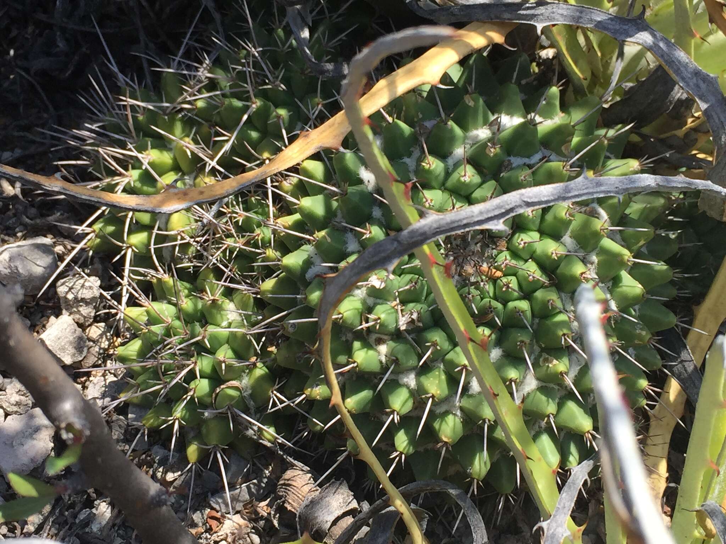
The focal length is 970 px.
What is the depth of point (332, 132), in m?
0.309
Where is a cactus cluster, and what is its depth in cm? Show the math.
Location: (385, 322)
Edges: (88, 244), (672, 287)
Size in the image = √((672 − 88)² + (287 − 244)²) = 586 px
Actual size ≈ 20.0 cm
Depth = focal length × actual size / size in the image = 970 × 20.0 / 586 = 33.1 cm
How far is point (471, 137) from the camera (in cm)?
32.8
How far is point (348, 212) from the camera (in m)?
0.325
